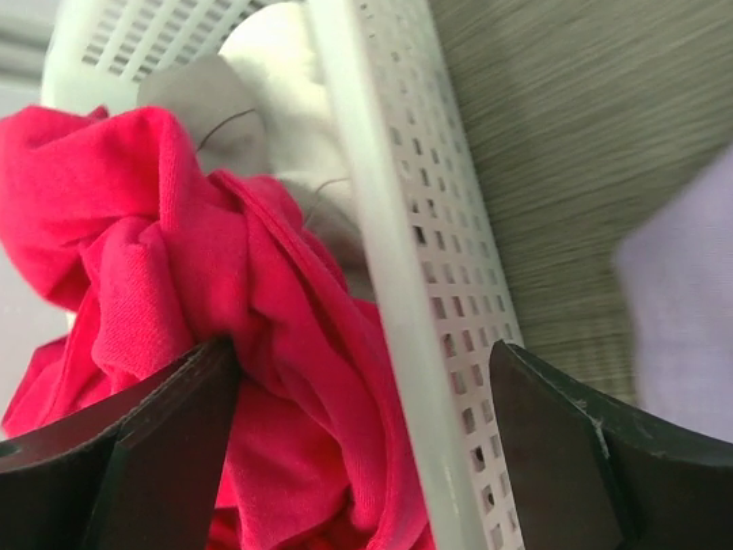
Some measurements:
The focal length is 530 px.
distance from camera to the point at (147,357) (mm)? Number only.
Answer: 124
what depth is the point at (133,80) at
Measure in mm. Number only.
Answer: 304
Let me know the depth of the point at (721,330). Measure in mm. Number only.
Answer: 164
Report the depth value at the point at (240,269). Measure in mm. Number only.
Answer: 135
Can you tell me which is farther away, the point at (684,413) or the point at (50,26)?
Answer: point at (50,26)
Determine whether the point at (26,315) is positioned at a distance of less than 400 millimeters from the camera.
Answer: Yes
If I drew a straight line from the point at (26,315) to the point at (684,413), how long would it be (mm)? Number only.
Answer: 347
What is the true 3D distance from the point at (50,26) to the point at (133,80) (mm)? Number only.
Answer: 92
